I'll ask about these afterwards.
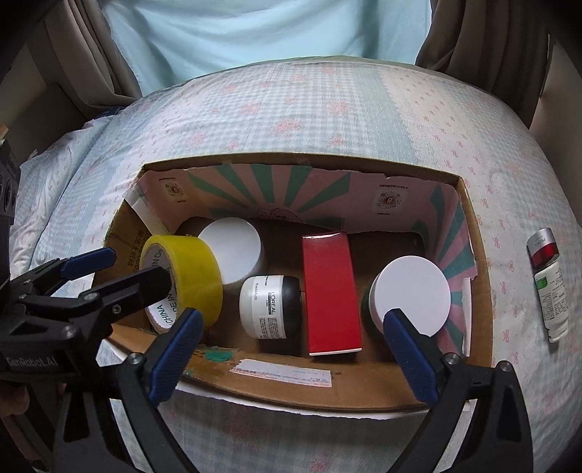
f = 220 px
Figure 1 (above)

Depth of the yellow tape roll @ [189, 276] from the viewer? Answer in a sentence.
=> The estimated depth of the yellow tape roll @ [189, 276] from the camera is 15.7cm.
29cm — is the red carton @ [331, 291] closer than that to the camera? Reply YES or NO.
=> YES
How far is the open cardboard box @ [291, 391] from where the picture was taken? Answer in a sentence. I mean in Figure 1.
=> Seen from the camera, the open cardboard box @ [291, 391] lies at a depth of 10.6cm.
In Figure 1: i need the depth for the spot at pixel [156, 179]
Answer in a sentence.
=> From the look of it, the spot at pixel [156, 179] is 20.3cm from the camera.
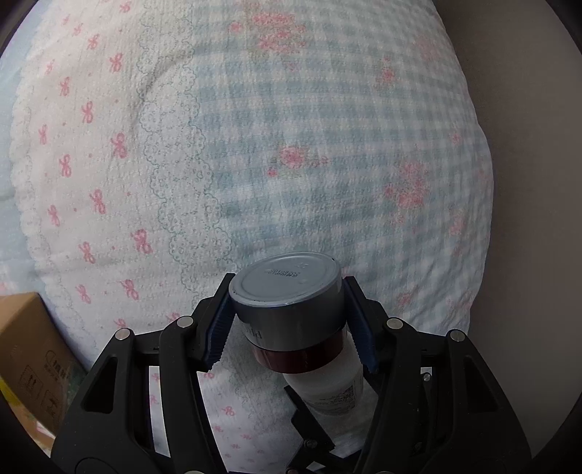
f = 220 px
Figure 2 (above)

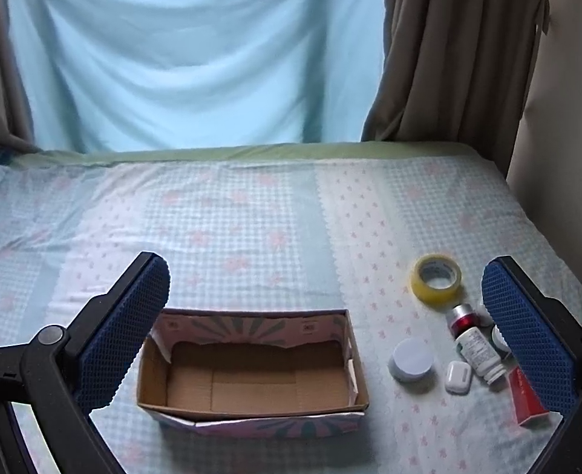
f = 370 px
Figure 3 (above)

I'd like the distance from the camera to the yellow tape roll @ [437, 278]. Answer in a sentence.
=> The distance from the camera to the yellow tape roll @ [437, 278] is 71.3cm.
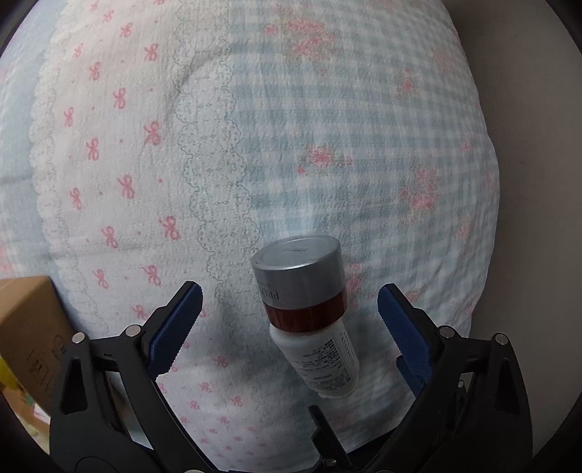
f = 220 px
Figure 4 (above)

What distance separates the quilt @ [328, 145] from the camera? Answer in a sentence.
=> From the viewpoint of this photo, the quilt @ [328, 145] is 14.2cm away.
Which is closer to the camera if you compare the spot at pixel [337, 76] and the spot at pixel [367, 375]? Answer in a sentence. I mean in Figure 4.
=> Comparing the spot at pixel [337, 76] and the spot at pixel [367, 375], the smaller distance from the camera belongs to the spot at pixel [337, 76].
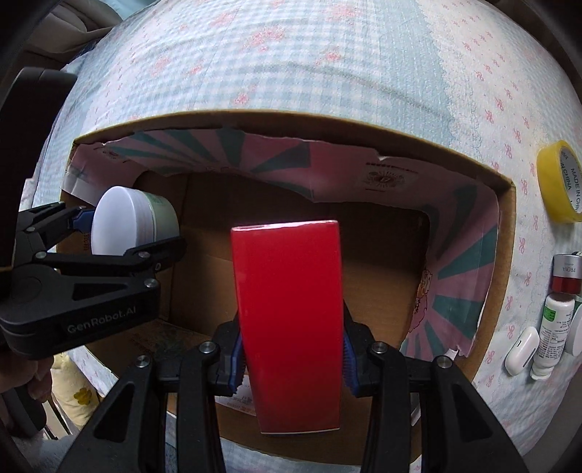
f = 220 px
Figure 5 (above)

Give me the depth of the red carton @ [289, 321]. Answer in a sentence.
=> The range from the camera to the red carton @ [289, 321] is 8.5cm.
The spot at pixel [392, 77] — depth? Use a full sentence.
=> The distance between the camera and the spot at pixel [392, 77] comes out to 14.5cm.
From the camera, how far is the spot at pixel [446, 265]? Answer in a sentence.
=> The camera sees the spot at pixel [446, 265] at a depth of 11.5cm.
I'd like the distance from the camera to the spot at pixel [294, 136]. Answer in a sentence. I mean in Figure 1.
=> From the look of it, the spot at pixel [294, 136] is 30.7cm from the camera.
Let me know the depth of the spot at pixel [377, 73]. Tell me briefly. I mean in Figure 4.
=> The depth of the spot at pixel [377, 73] is 13.9cm.
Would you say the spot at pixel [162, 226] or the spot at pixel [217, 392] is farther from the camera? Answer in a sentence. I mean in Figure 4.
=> Measured from the camera, the farther of the spot at pixel [162, 226] and the spot at pixel [217, 392] is the spot at pixel [217, 392].
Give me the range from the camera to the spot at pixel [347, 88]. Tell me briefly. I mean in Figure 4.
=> The depth at the spot at pixel [347, 88] is 13.6cm.
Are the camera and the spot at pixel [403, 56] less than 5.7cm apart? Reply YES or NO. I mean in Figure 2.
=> NO
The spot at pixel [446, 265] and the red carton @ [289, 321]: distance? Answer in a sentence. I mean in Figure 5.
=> The segment joining the spot at pixel [446, 265] and the red carton @ [289, 321] has a length of 10.4cm.
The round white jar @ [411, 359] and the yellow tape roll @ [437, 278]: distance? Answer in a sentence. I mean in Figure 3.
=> Measured point to point, the round white jar @ [411, 359] and the yellow tape roll @ [437, 278] are 21.3cm apart.
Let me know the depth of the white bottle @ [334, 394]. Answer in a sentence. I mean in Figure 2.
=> The photo places the white bottle @ [334, 394] at a depth of 10.3cm.
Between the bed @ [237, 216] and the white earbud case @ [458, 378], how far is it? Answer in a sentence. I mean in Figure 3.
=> The estimated distance from the bed @ [237, 216] to the white earbud case @ [458, 378] is 57.1cm.
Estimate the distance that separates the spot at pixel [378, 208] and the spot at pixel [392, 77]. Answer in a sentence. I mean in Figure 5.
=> In the real scene, the spot at pixel [378, 208] and the spot at pixel [392, 77] are separated by 13.4cm, point to point.
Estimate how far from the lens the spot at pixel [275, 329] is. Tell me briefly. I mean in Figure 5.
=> The depth at the spot at pixel [275, 329] is 8.5cm.
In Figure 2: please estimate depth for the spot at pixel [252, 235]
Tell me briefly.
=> The depth at the spot at pixel [252, 235] is 13.6cm.
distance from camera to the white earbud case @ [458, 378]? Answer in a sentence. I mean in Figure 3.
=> The range from the camera to the white earbud case @ [458, 378] is 55.5cm.
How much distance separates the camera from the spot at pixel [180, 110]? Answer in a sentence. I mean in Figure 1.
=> The range from the camera to the spot at pixel [180, 110] is 42.7cm.
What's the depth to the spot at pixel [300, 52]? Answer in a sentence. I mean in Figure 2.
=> Measured from the camera, the spot at pixel [300, 52] is 12.0cm away.
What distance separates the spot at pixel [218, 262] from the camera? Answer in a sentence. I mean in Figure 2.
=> The photo places the spot at pixel [218, 262] at a depth of 13.4cm.
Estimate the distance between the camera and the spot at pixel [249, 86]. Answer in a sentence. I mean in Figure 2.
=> The camera sees the spot at pixel [249, 86] at a depth of 11.7cm.
